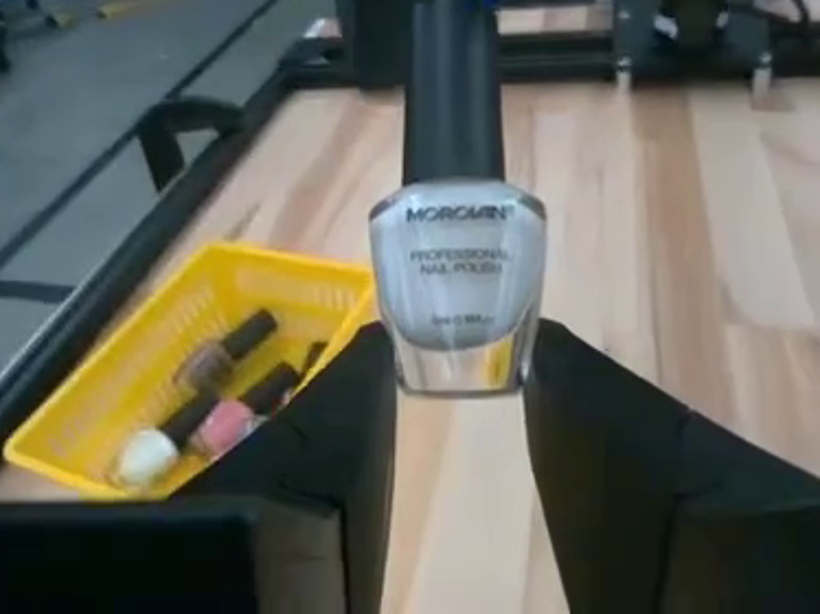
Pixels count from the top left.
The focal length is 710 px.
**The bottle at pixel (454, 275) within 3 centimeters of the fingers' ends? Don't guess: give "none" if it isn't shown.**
yes

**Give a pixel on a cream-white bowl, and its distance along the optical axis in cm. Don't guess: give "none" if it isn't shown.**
none

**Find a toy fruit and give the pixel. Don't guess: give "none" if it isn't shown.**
none

